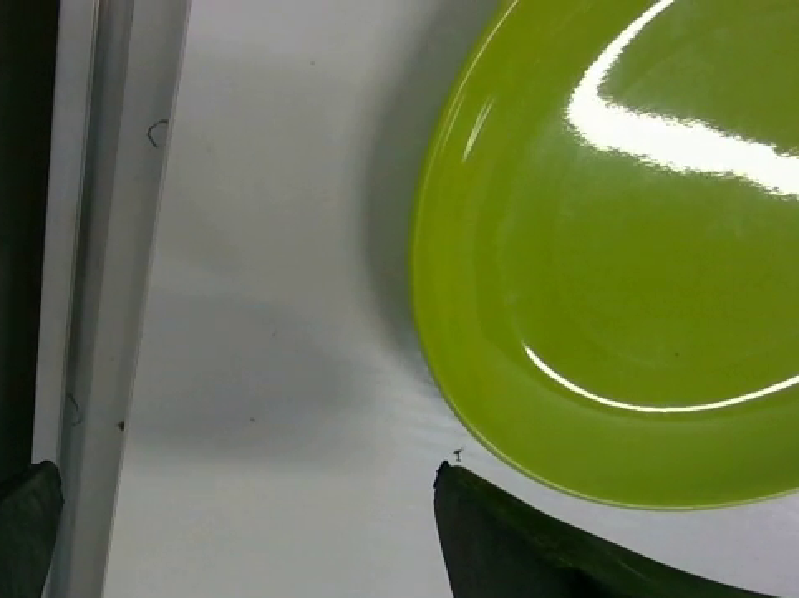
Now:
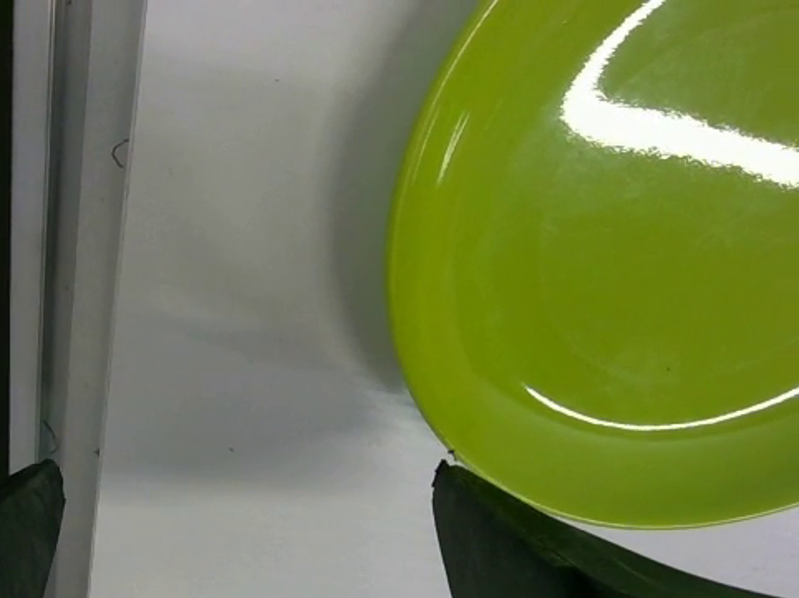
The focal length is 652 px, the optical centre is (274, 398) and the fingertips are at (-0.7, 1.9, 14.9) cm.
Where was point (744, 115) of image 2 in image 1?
[755, 112]
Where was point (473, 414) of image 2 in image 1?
[488, 390]
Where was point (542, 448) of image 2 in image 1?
[554, 425]
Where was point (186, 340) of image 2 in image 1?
[215, 313]
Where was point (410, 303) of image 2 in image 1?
[432, 279]
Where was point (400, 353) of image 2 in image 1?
[421, 328]
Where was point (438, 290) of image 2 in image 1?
[459, 267]
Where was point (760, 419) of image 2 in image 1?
[761, 405]
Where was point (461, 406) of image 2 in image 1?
[477, 382]
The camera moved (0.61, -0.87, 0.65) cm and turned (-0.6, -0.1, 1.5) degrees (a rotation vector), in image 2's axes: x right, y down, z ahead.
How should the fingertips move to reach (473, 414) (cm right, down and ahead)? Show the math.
Match in image 1: (488, 390)
Lens distortion: small
Corrected for the turn = (488, 390) rotated by (0.6, 0.1, -1.5) degrees = (489, 378)
Parallax in y = 378 - 414 = -36 px
Pixels from centre = 378 - 398 = -20 px
Depth = (focal length * move down - pixels from centre * move ahead) / parallax = (652 * (-0.87) - (-20) * 0.65) / (-36) = (-567.24 - (-13)) / (-36) = -554.24 / (-36) = 15.4 cm
Right of the camera = (x - centre x) * depth / focal length = (473 - 274) * 15.4 / 652 = 4.7 cm
Down from the camera = (y - centre y) * depth / focal length = (414 - 398) * 15.4 / 652 = 0.4 cm
From the fingertips = (right, down, depth) - fingertips = (4.7, 0.4, 15.4) - (-0.7, 1.9, 14.9) = (5.4, -1.5, 0.5) cm
Between the fingers? no
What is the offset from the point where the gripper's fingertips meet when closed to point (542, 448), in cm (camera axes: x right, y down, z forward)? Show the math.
Match in image 1: (554, 425)
Lens distortion: small
Corrected for the turn = (554, 425) rotated by (0.6, 0.1, -1.5) degrees = (556, 411)
Parallax in y = 411 - 448 = -37 px
Pixels from centre = 411 - 398 = 13 px
Depth = (focal length * move down - pixels from centre * move ahead) / parallax = (652 * (-0.87) - 13 * 0.65) / (-37) = (-567.24 - 8.45) / (-37) = -575.69 / (-37) = 15.6 cm
Right of the camera = (x - centre x) * depth / focal length = (542 - 274) * 15.6 / 652 = 6.4 cm
Down from the camera = (y - centre y) * depth / focal length = (448 - 398) * 15.6 / 652 = 1.2 cm
From the fingertips = (right, down, depth) - fingertips = (6.4, 1.2, 15.6) - (-0.7, 1.9, 14.9) = (7.1, -0.7, 0.7) cm
Between the fingers? no
